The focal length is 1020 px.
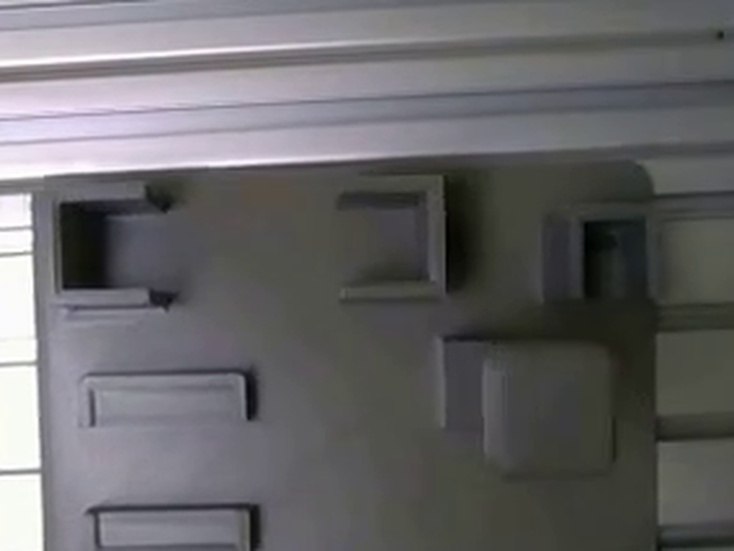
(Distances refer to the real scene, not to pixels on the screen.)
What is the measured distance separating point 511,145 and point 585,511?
0.131 metres

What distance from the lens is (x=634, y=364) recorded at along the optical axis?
1.187 feet

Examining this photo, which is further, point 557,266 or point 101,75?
point 101,75

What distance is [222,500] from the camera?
13.72 inches

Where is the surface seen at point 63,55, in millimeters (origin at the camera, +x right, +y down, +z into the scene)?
(-108, -78, 364)

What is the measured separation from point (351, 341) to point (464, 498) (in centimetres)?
6.8

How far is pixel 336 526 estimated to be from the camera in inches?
13.79

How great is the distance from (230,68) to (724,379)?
8.12 inches

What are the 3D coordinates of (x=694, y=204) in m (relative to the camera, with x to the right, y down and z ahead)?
(0.114, -0.024, 0.370)

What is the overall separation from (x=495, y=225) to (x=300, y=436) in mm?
100

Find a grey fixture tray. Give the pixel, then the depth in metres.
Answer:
[318, 454], 0.352 metres

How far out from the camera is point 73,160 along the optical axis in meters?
0.361

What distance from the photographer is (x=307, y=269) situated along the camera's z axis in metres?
0.356

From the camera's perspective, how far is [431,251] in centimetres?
32.3

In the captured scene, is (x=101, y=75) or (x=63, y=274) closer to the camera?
(x=63, y=274)

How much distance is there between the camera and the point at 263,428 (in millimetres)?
351

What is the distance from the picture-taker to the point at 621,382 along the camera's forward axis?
0.361 m

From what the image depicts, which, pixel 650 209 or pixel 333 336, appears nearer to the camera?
pixel 650 209
